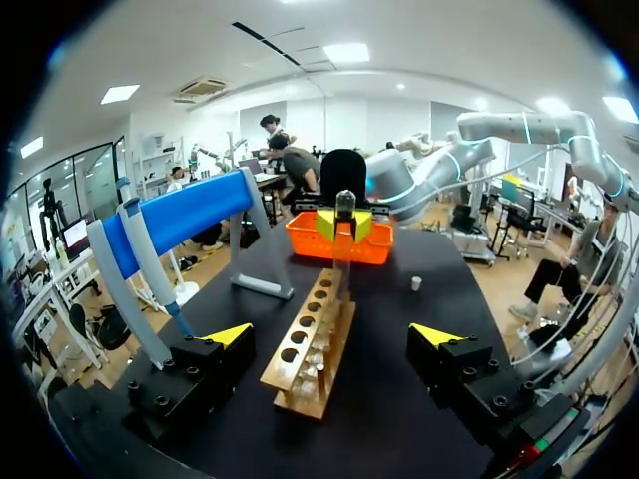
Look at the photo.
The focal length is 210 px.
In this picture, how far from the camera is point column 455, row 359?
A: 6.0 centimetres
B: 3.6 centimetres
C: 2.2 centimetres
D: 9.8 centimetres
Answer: A
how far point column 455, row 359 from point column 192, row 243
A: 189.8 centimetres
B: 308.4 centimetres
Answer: B
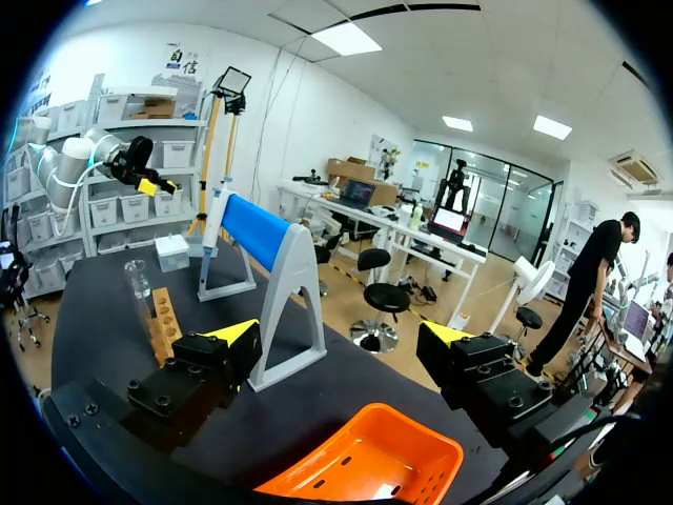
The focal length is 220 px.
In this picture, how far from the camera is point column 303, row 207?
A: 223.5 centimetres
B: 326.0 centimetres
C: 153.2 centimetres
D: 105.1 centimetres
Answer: B
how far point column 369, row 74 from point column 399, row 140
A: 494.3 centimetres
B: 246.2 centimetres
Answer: B
